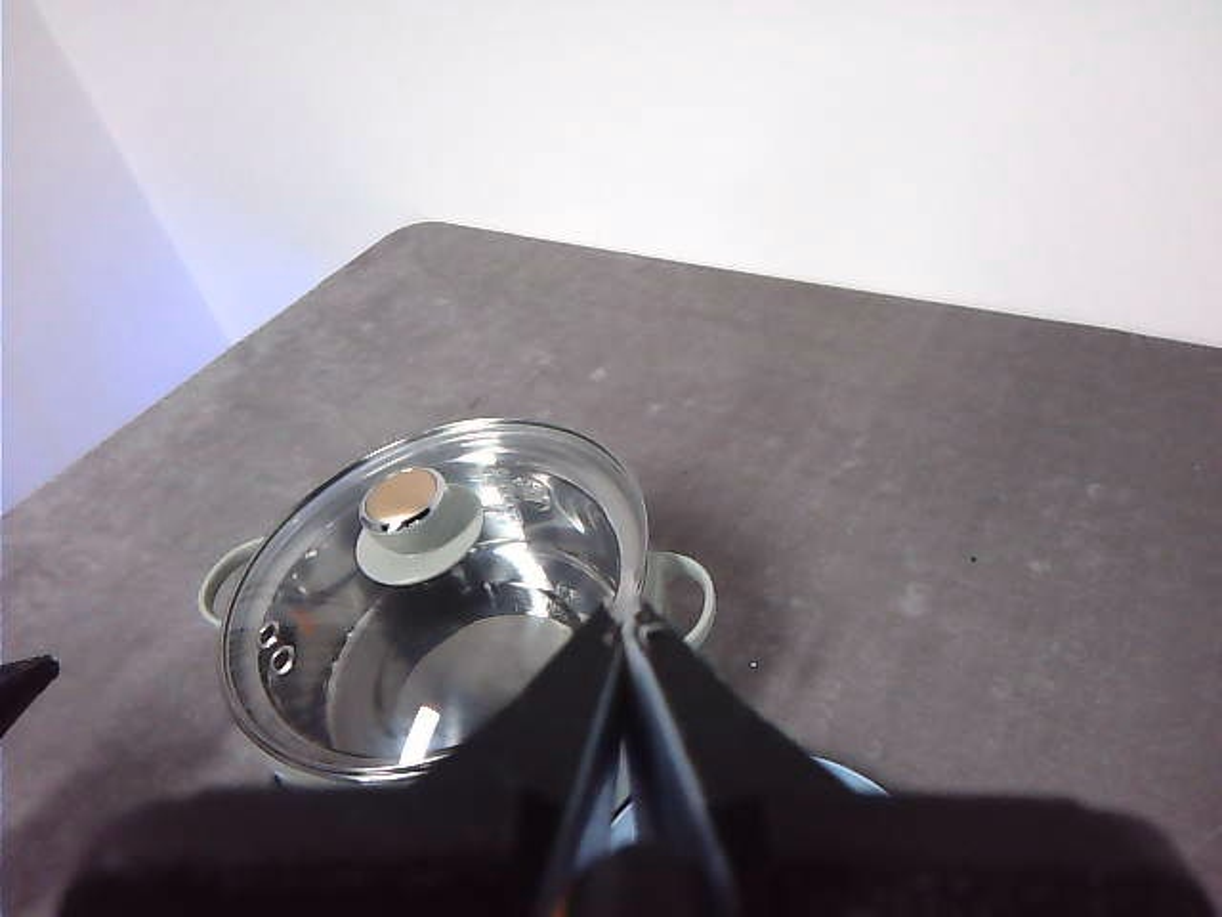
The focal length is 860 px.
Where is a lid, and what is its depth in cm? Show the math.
Position in the image: (455, 530)
Edge pixels: (245, 728), (603, 448)
Size in pixels = √((603 - 245)² + (728 - 448)²) = 454 px
Real size ≈ 23.7 cm
Distance = focal length × real size / size in pixels = 860 × 23.7 / 454 = 44.9 cm
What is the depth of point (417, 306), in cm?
95.2
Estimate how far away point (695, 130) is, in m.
0.823
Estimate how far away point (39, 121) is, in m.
1.287
